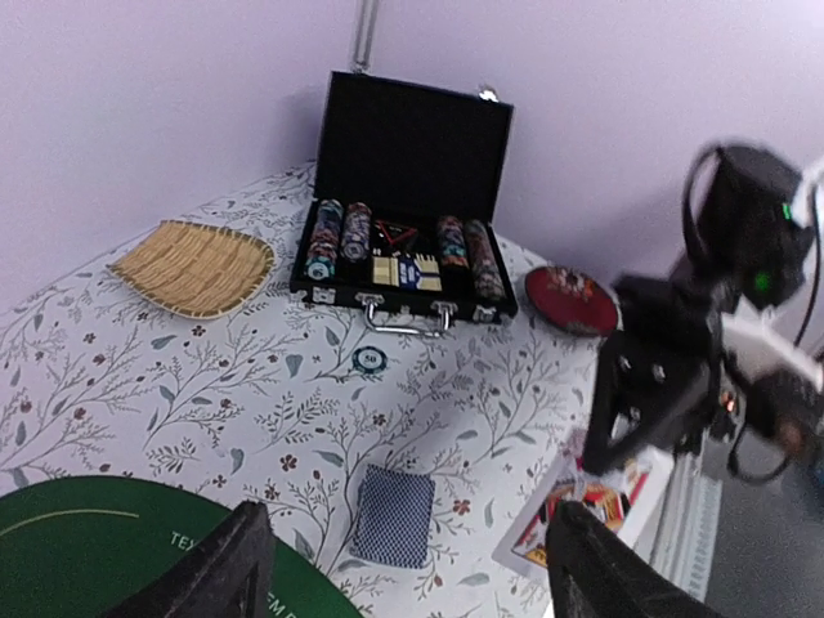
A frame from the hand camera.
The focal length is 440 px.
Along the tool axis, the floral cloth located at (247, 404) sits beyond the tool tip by 27 cm.
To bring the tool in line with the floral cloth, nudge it left.
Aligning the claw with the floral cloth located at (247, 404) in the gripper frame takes 17 cm to the left and 19 cm down.
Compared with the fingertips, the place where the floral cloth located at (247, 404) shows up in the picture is higher.
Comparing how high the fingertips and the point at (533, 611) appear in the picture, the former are higher.
